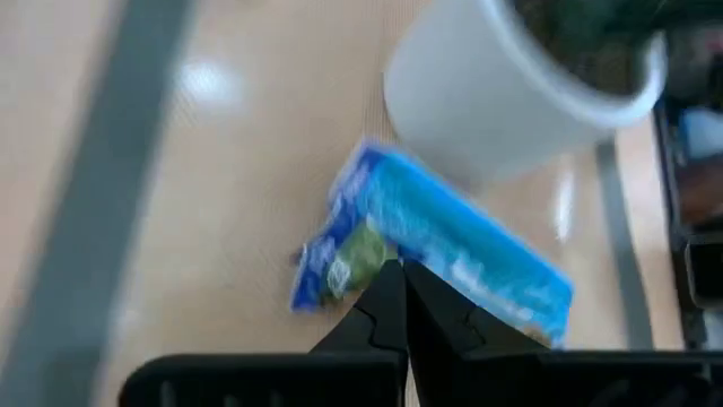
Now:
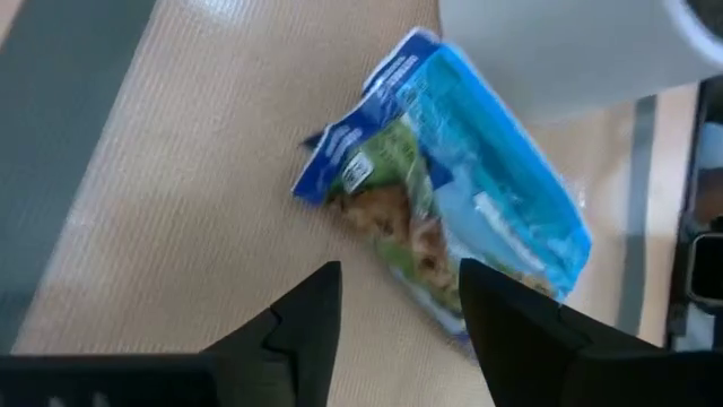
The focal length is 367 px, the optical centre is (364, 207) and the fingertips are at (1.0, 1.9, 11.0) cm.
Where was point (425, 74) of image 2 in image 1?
[377, 179]
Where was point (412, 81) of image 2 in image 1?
[368, 188]
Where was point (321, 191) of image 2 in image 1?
[314, 299]
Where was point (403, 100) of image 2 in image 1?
[364, 204]
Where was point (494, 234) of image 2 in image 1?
[473, 297]
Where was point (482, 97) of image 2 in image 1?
[430, 190]
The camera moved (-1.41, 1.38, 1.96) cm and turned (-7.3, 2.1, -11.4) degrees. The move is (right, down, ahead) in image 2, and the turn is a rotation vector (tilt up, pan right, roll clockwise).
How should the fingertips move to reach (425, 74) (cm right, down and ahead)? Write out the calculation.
In image 1: (377, 179)
Lens distortion: small
Without the rotation = (377, 179) rotated by (7.3, -2.1, 11.4) degrees = (374, 133)
Disparity in y = 133 - 74 = 59 px
Pixels from centre = 133 - 207 = -74 px
Depth = (focal length × move down - pixels from centre × move ahead) / disparity = (367 × 1.38 - (-74) × 1.96) / 59 = (506.46 - (-145.04)) / 59 = 651.5 / 59 = 11.0 cm
Right of the camera = (x - centre x) × depth / focal length = (425 - 364) × 11.0 / 367 = 1.8 cm
Down from the camera = (y - centre y) × depth / focal length = (74 - 207) × 11.0 / 367 = -4.0 cm
From the fingertips = (right, down, depth) - fingertips = (1.8, -4.0, 11.0) - (1.0, 1.9, 11.0) = (0.8, -5.9, 0.0) cm
Would closing now pinch that exact spot? no
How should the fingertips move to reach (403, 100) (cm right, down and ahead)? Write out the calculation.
In image 1: (364, 204)
Lens distortion: small
Without the rotation = (364, 204) rotated by (7.3, -2.1, 11.4) degrees = (356, 156)
Disparity in y = 156 - 100 = 56 px
Pixels from centre = 156 - 207 = -51 px
Depth = (focal length × move down - pixels from centre × move ahead) / disparity = (367 × 1.38 - (-51) × 1.96) / 56 = (506.46 - (-99.96)) / 56 = 606.42 / 56 = 10.8 cm
Right of the camera = (x - centre x) × depth / focal length = (403 - 364) × 10.8 / 367 = 1.1 cm
Down from the camera = (y - centre y) × depth / focal length = (100 - 207) × 10.8 / 367 = -3.1 cm
From the fingertips = (right, down, depth) - fingertips = (1.1, -3.1, 10.8) - (1.0, 1.9, 11.0) = (0.1, -5.0, -0.2) cm
Would closing now pinch that exact spot? no
